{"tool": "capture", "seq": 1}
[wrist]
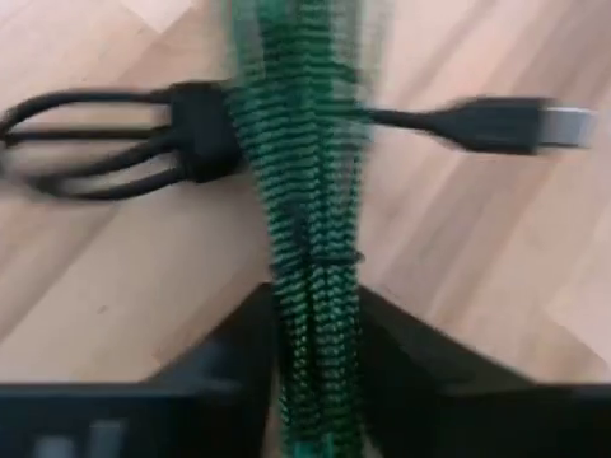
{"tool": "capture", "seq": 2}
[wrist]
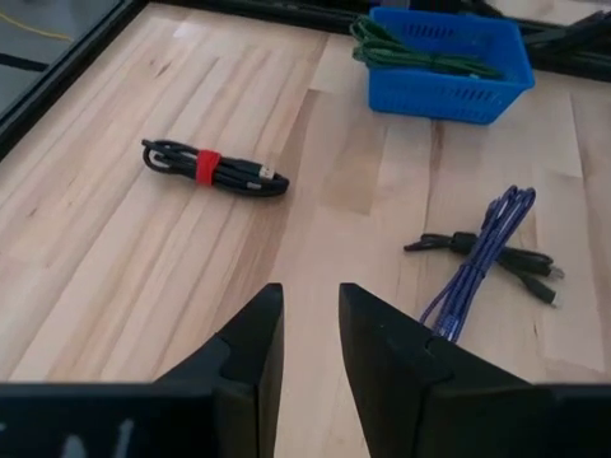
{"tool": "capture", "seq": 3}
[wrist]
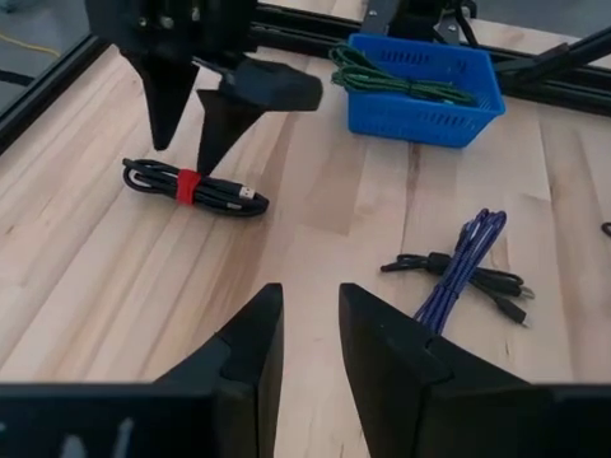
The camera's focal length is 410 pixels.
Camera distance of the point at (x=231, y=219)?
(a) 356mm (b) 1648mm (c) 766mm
a
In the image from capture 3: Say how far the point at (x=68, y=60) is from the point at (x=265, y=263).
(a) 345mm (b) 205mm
a
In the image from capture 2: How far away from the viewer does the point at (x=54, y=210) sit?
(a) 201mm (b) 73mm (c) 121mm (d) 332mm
d
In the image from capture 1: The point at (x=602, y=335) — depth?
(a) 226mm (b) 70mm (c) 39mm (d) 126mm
d
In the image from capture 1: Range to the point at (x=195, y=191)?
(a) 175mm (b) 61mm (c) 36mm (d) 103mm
d
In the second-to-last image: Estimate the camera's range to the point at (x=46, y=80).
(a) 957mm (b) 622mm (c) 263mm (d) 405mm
d
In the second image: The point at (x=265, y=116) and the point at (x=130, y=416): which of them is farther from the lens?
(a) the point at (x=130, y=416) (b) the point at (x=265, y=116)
b
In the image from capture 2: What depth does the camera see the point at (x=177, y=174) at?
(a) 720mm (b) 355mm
b
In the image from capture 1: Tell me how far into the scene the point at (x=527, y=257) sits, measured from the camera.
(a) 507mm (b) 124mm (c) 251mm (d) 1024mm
b
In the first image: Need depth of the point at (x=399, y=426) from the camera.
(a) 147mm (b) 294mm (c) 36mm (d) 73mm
d
